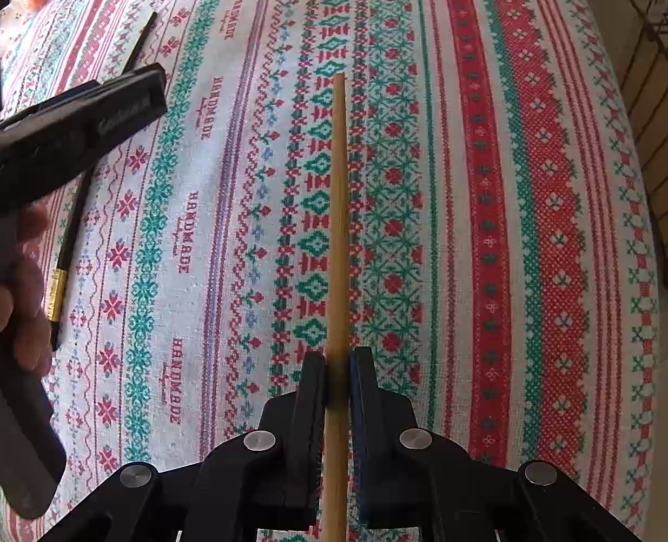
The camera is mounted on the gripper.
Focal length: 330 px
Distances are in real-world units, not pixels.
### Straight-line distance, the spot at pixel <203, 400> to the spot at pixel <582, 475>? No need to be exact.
0.16m

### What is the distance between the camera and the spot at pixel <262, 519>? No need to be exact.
0.07m

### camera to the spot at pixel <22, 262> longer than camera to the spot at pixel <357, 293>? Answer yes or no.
no

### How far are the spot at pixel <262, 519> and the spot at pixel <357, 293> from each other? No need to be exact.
0.10m

